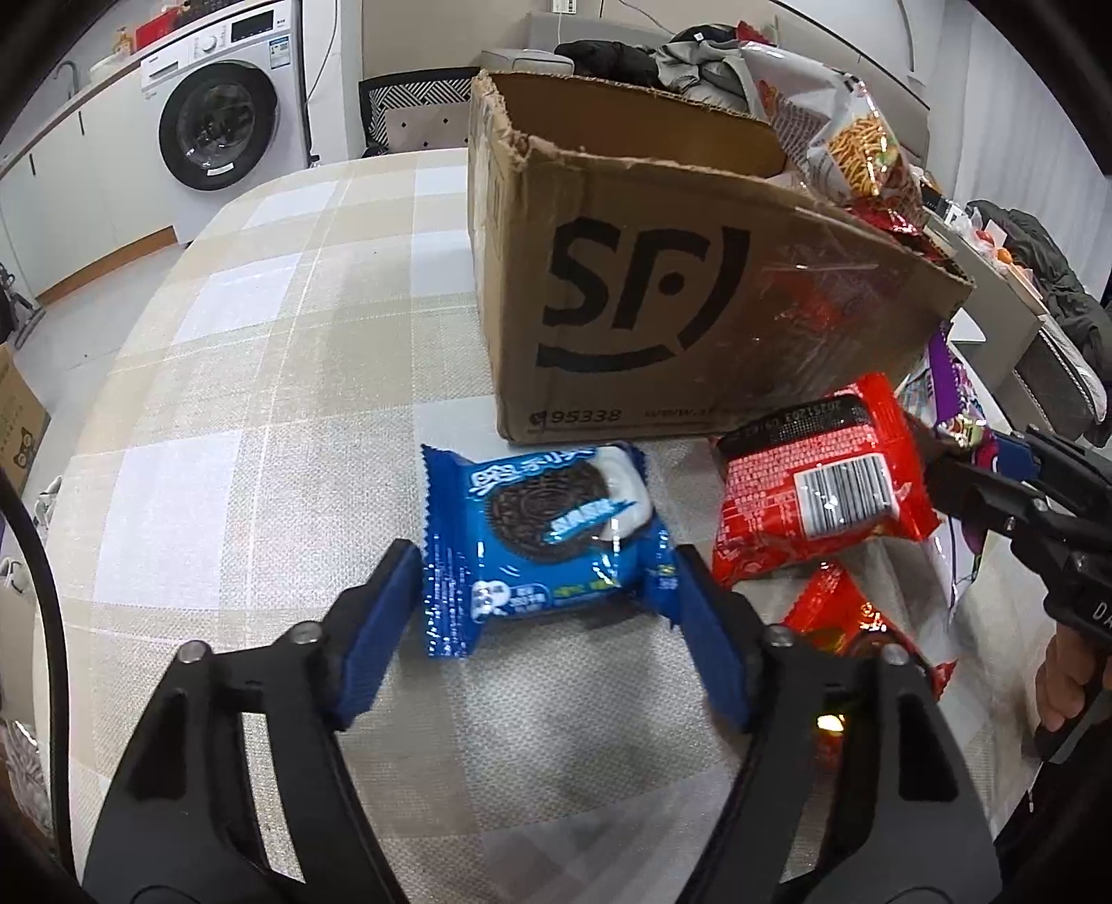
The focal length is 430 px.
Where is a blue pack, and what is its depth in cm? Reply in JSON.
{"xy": [538, 532], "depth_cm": 11.7}
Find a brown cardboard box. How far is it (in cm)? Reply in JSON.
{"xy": [658, 290], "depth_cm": 11.0}
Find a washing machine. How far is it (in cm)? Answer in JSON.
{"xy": [252, 133], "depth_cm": 102.2}
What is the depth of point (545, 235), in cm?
9.3
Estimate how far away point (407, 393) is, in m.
0.172
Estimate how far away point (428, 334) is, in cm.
19.5
